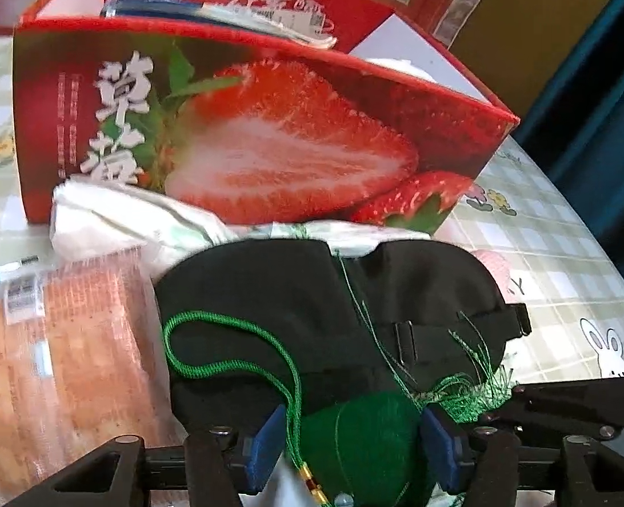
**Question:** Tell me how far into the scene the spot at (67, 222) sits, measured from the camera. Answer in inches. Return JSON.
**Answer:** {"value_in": 6.1}

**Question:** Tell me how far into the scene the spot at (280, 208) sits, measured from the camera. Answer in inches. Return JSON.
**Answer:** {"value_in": 10.5}

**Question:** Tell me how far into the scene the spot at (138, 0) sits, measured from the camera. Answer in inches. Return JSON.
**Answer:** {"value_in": 9.2}

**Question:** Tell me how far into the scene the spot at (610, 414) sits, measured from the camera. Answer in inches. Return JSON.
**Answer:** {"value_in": 5.6}

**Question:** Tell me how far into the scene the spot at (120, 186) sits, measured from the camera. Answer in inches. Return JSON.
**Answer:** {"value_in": 8.3}

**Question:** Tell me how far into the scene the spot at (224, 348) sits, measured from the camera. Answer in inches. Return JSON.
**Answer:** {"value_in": 6.7}

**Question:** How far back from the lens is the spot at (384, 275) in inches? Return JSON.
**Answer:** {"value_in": 8.8}

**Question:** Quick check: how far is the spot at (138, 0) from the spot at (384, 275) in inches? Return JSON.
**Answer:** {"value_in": 9.6}

